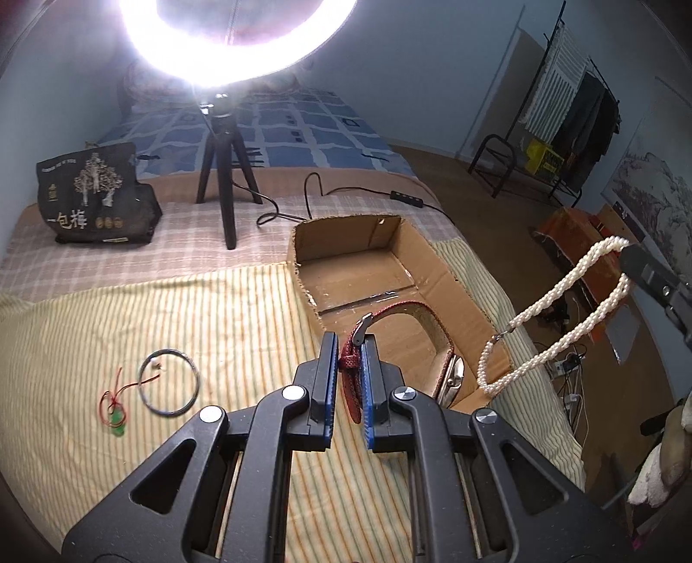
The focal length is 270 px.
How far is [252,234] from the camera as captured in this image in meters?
0.365

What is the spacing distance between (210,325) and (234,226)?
14.8cm

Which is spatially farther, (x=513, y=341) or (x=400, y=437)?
(x=513, y=341)

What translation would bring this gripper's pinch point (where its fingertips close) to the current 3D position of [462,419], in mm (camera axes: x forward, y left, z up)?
(-63, -36, -10)

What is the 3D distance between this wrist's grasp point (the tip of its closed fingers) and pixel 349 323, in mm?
169

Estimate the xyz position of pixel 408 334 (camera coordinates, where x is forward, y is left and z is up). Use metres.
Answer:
(0.306, -0.073, -0.073)

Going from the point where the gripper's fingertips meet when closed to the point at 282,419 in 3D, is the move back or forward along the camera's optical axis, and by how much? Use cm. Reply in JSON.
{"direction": "back", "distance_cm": 6.4}

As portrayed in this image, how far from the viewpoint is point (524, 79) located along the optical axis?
4.403ft

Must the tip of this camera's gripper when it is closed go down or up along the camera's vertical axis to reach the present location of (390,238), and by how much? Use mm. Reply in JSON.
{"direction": "up", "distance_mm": 85}

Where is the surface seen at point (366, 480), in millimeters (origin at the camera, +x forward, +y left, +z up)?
(191, -19, -192)

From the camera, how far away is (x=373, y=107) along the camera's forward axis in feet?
4.807

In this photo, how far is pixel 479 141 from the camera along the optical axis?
1.813m

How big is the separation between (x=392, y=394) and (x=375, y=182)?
52.6cm

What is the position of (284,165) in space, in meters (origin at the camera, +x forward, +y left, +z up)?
(0.539, 0.136, 0.234)

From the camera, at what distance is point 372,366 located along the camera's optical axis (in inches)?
3.74

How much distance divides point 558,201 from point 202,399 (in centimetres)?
340.0

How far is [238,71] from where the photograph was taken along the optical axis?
217 millimetres

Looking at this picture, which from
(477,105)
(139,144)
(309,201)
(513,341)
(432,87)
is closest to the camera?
(513,341)

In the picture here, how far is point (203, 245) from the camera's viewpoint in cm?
32.8

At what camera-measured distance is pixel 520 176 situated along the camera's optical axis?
6.482ft

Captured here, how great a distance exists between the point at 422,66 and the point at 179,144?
1.540m

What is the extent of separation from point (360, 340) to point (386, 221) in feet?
0.883

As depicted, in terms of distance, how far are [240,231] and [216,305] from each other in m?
0.134

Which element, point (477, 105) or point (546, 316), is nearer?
point (546, 316)

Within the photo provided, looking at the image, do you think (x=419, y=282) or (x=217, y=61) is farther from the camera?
(x=419, y=282)

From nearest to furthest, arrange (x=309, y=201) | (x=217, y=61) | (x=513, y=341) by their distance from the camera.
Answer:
(x=217, y=61), (x=513, y=341), (x=309, y=201)

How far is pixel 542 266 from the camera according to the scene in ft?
3.911
